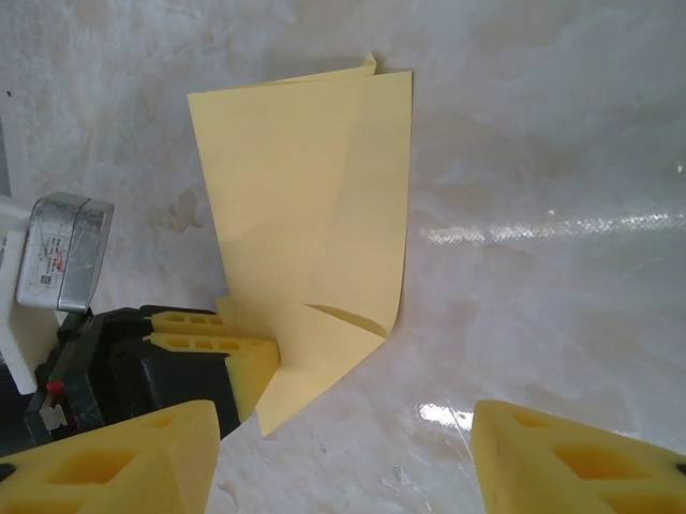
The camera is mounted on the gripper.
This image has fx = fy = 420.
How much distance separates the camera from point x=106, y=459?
It's about 7.0cm away.
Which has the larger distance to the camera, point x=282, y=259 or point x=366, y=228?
My answer is point x=282, y=259.
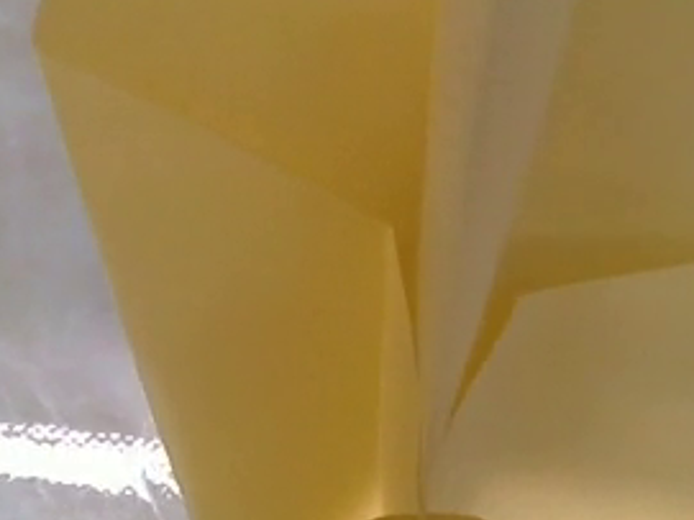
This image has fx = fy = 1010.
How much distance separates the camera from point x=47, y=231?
It's about 12.8cm away.
